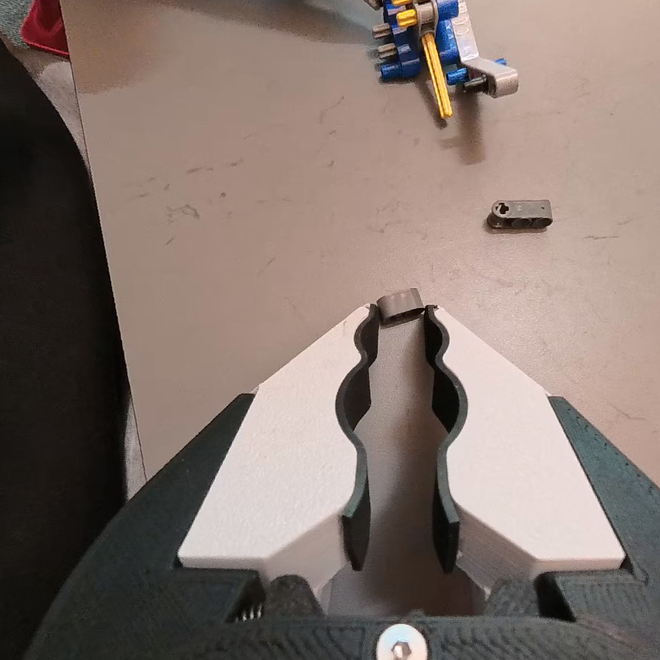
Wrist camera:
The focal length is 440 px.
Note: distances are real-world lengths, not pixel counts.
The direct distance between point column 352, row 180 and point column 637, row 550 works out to 15.4 cm.
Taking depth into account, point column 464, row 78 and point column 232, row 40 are 10.2 cm apart.
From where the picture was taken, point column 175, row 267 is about 17.2 cm away.
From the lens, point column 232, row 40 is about 20.4 cm away.
